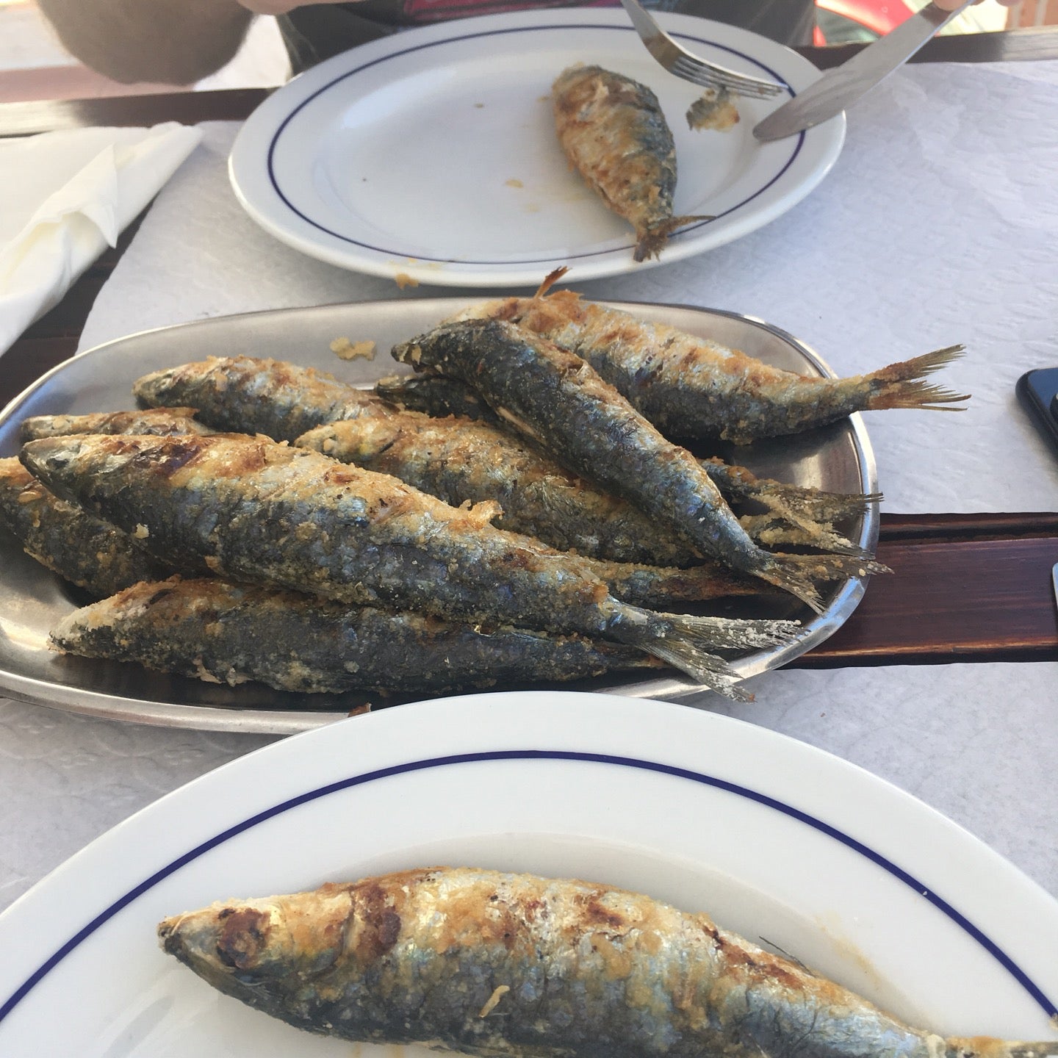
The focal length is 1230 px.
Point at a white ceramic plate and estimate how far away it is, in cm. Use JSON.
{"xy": [497, 153], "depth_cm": 52.9}
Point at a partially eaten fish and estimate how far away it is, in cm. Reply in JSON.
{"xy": [621, 150], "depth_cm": 47.7}
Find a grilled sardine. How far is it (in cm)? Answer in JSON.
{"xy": [360, 540], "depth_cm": 32.9}
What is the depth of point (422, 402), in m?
0.39
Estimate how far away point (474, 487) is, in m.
0.36
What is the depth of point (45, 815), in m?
0.33
